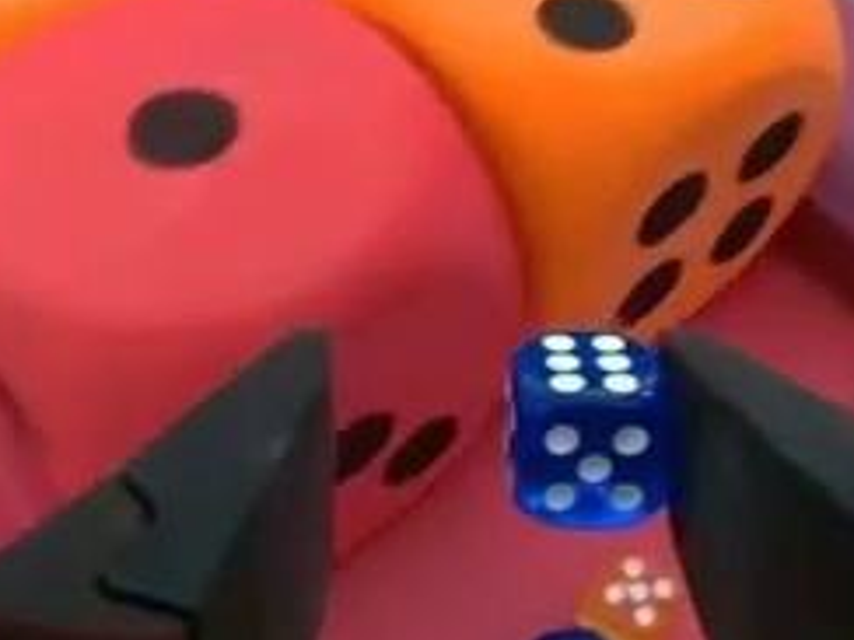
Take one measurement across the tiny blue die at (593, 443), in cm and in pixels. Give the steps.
Real size: about 1.9 cm
Opposite edges: (593, 333), (593, 529)
Size in pixels = 529 - 333 = 196 px
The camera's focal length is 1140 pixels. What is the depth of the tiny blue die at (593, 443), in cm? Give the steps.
Distance = focal length * real size / size in pixels = 1140 * 1.9 / 196 = 11.1 cm
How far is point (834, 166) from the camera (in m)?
0.243
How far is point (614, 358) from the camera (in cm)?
11.0
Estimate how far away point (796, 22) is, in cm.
20.0
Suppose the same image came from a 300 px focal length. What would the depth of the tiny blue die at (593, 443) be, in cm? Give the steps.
Distance = focal length * real size / size in pixels = 300 * 1.9 / 196 = 2.9 cm
